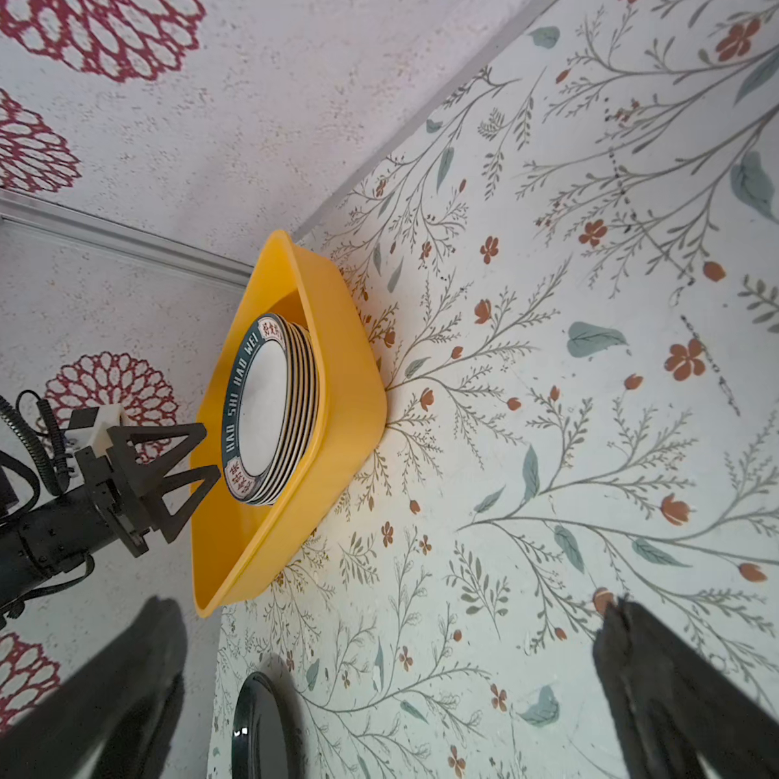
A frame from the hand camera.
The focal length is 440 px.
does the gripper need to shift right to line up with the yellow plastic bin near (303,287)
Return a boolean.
false
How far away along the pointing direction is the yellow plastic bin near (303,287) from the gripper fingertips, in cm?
28.6 cm
